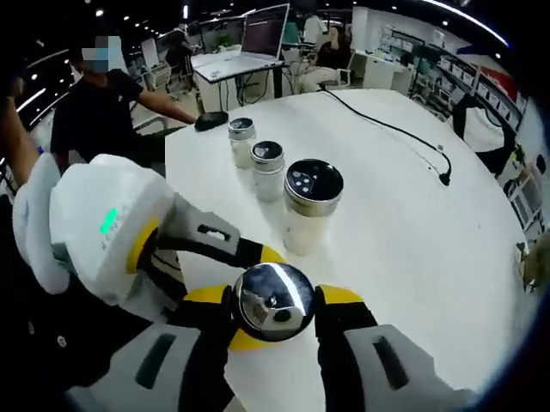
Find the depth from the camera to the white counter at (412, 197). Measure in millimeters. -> about 286 mm
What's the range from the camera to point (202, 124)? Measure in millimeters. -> about 434 mm
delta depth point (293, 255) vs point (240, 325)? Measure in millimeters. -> about 145 mm
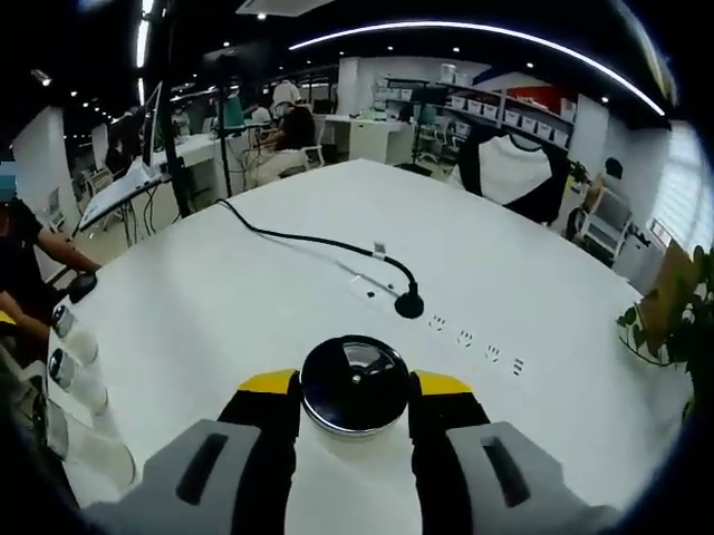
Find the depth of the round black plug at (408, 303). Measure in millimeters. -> about 283 mm
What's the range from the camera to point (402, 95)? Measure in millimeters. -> about 4106 mm
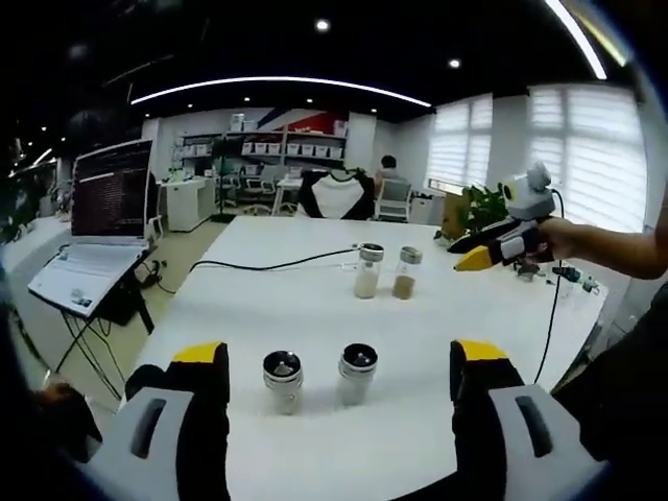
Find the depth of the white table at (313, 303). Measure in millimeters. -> about 476 mm
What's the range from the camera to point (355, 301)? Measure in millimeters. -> about 504 mm
